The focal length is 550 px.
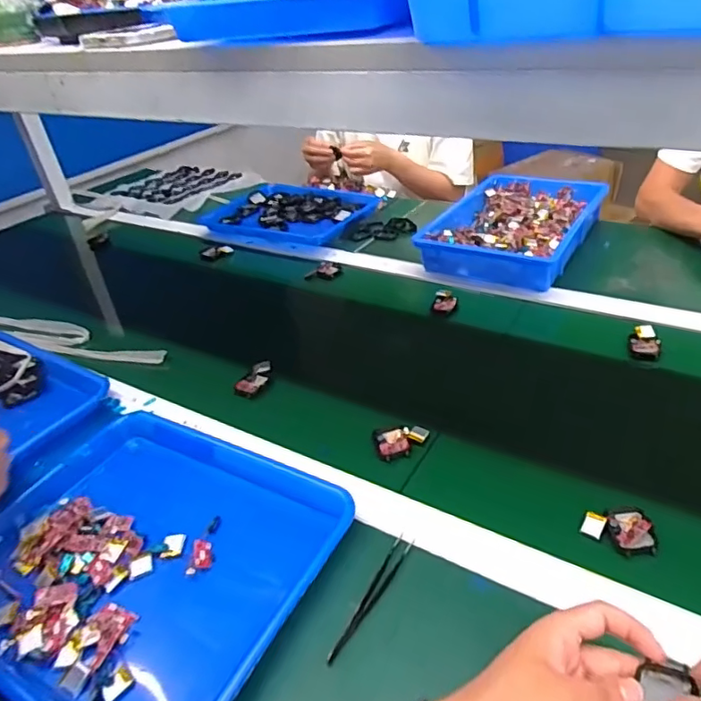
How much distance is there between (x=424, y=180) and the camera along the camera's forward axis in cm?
121.2

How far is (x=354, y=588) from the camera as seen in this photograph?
0.49m

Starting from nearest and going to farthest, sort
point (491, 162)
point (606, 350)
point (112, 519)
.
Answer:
point (112, 519) → point (606, 350) → point (491, 162)

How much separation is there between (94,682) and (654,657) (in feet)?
1.32

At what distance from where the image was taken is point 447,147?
3.970ft

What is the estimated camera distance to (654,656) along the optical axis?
35.7cm

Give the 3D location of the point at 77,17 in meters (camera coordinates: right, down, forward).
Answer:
(-0.271, -0.340, 0.554)

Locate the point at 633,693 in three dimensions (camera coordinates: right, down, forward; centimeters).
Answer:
(17.8, 20.8, 35.4)

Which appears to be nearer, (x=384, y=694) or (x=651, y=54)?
(x=651, y=54)

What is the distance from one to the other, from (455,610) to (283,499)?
0.606ft

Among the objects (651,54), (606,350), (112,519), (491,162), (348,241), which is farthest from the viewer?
(491,162)

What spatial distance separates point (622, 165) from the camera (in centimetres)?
224.0

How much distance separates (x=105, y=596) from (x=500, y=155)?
2.48 metres

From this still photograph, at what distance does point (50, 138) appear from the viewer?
1.31 metres

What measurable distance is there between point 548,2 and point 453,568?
17.36 inches

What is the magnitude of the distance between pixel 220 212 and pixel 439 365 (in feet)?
2.12

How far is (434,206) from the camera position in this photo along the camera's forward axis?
1.15m

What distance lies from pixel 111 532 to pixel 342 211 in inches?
26.85

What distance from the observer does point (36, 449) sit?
0.69 m

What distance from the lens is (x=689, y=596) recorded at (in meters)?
0.46

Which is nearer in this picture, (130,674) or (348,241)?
(130,674)

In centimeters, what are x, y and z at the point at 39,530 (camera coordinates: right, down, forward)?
(-28.5, 16.1, 59.1)

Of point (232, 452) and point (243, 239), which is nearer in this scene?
point (232, 452)
